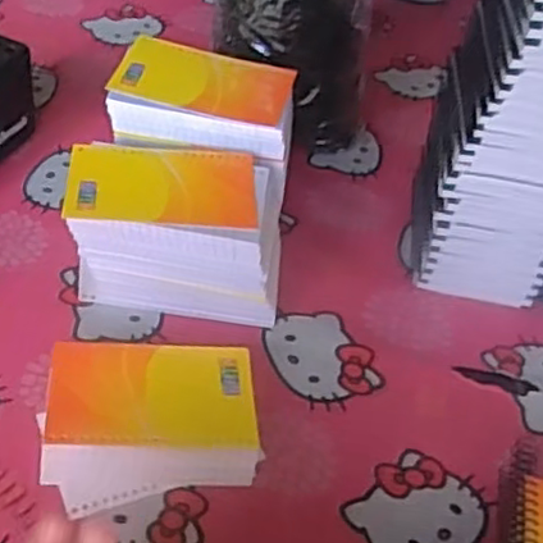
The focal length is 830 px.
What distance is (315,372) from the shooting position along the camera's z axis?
59.8cm

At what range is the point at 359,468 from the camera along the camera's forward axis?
0.548m

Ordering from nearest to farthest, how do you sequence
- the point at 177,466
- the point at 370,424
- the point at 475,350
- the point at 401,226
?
1. the point at 177,466
2. the point at 370,424
3. the point at 475,350
4. the point at 401,226

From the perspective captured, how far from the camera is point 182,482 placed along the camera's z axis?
0.514 m

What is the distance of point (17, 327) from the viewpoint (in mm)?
583

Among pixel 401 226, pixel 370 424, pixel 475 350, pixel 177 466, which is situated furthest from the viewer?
pixel 401 226

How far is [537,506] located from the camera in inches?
19.50

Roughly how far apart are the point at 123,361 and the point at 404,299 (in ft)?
0.796

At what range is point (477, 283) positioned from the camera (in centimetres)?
66.5

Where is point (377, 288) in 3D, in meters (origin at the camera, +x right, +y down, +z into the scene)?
(0.083, 0.014, 0.676)

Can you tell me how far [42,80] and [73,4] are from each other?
0.532 ft

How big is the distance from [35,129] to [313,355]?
13.40 inches

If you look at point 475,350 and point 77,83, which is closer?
point 475,350

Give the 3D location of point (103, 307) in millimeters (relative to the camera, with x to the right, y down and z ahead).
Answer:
(-126, 27, 610)

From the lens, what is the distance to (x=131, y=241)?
55.6 cm

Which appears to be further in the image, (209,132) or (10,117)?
(10,117)

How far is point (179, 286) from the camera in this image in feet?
1.955

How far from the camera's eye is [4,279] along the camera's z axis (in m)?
0.612

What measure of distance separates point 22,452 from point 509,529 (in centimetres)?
30.6

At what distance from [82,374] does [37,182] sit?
0.233m

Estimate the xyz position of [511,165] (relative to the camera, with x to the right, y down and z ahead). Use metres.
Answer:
(0.164, -0.073, 0.591)

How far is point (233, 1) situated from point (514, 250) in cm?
28.9

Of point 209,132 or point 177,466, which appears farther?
point 209,132
